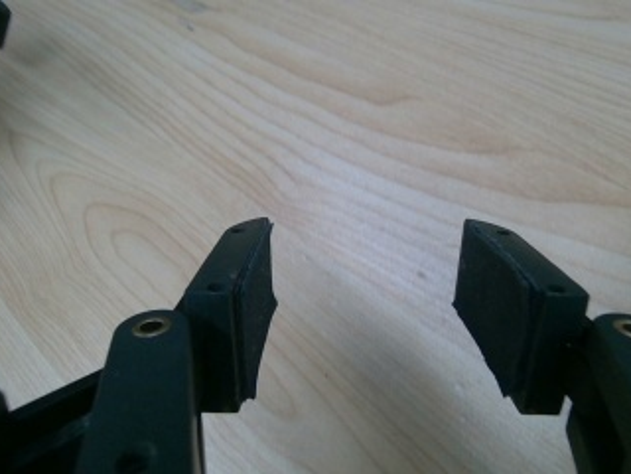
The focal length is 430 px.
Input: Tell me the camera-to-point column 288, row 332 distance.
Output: 14.1 centimeters.
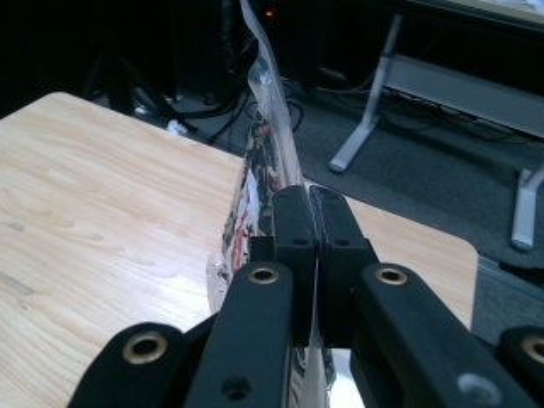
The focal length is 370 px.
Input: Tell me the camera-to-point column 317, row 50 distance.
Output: 159.0 centimeters.
